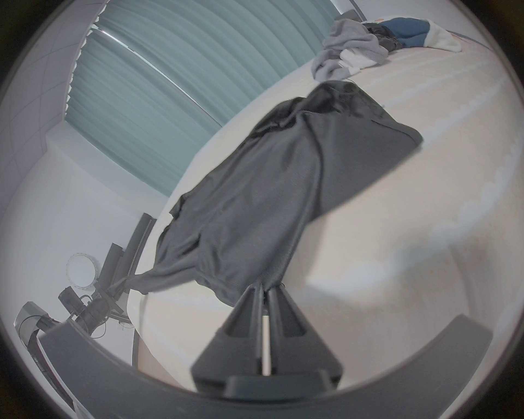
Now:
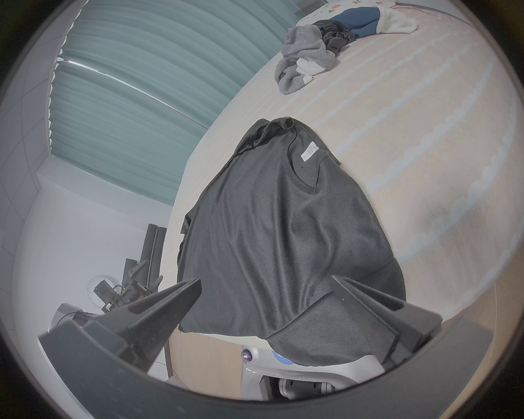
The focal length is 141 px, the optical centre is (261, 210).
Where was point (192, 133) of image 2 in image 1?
[205, 128]
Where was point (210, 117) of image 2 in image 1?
[227, 115]
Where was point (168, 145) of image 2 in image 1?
[179, 136]
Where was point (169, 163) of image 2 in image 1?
[176, 154]
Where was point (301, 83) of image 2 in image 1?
[345, 74]
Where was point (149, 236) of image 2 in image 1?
[141, 226]
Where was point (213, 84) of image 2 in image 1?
[237, 82]
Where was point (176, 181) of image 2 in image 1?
[180, 175]
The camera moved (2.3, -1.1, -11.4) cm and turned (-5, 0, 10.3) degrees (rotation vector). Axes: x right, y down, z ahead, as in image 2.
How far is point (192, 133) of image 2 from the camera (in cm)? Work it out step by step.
Match in image 1: (205, 128)
Lens distortion: too large to triangulate
Estimated depth ≈ 143.7 cm
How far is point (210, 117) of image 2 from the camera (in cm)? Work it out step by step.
Match in image 1: (227, 115)
Lens distortion: too large to triangulate
Estimated depth ≈ 133.4 cm
